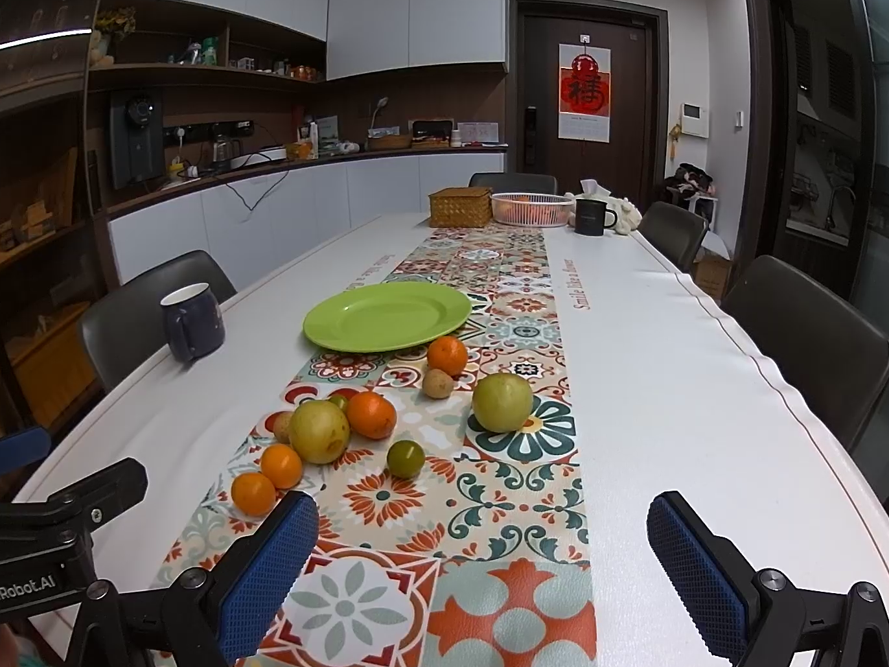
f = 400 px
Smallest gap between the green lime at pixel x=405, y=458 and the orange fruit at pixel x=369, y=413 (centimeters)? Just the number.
2.7
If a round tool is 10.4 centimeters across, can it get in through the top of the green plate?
Yes
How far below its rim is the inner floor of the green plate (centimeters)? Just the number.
1.6
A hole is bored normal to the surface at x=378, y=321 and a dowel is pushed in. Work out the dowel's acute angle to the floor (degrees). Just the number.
88
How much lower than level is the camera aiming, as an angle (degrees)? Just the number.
26
